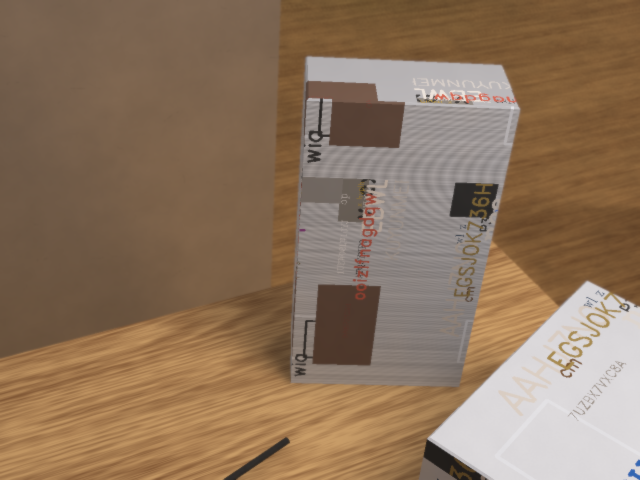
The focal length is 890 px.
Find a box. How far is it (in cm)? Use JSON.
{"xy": [395, 216], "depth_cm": 39.4}
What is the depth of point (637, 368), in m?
0.368
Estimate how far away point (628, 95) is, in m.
2.312
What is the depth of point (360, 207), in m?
0.391
